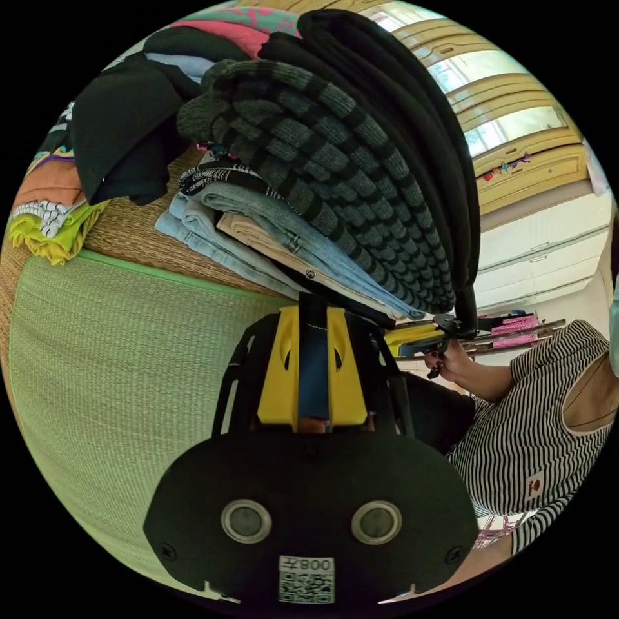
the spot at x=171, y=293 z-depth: 7.8 in.
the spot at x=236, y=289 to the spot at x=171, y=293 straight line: 3.6 in.
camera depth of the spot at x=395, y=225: 5.6 in.
